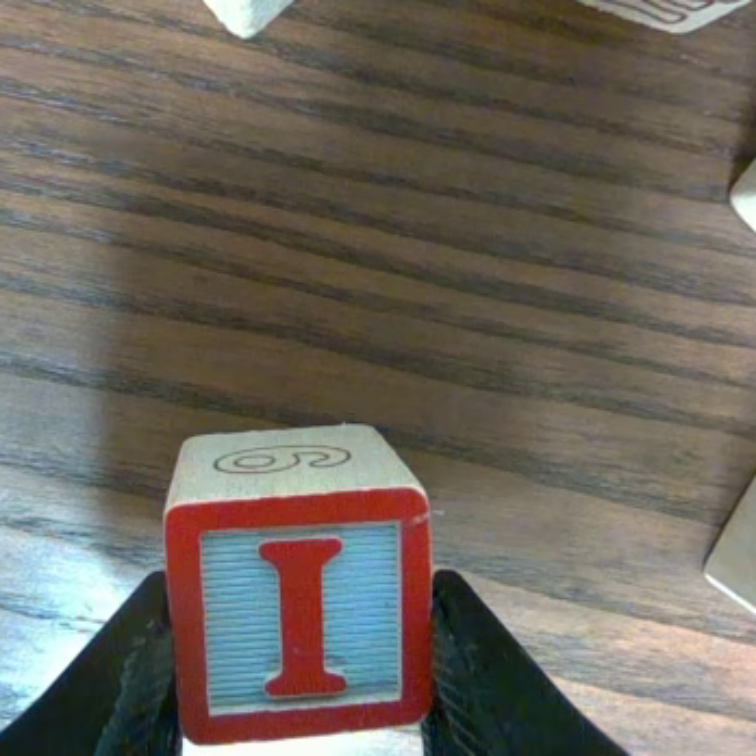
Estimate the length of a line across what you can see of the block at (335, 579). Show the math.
True span ≈ 2.8 cm
Endpoints: (171, 592), (428, 573)
Span in the image = √((428 − 171)² + (592 − 573)²) = 258 px
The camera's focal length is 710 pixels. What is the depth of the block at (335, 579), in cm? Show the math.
Distance = focal length × true span ÷ span in the image = 710 × 2.8 ÷ 258 = 7.7 cm
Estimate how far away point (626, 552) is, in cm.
11.5
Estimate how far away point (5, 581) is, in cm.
10.8
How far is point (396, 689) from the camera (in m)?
0.079
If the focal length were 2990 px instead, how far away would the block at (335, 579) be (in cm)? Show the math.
Distance = focal length × true span ÷ span in the image = 2990 × 2.8 ÷ 258 = 32.4 cm
